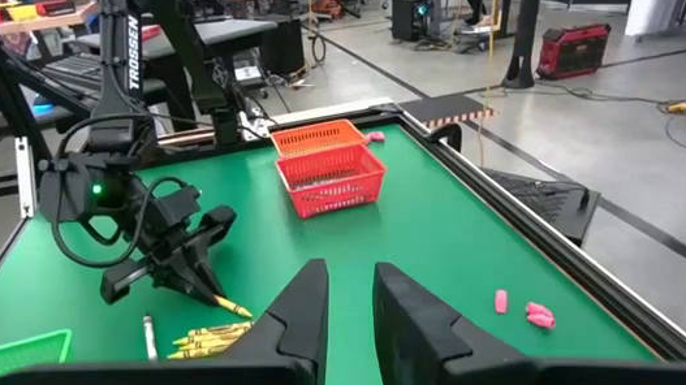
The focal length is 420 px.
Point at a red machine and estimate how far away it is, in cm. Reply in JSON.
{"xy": [577, 48], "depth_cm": 330.5}
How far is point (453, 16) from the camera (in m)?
4.614
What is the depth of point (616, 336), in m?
0.412
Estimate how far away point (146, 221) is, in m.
0.480
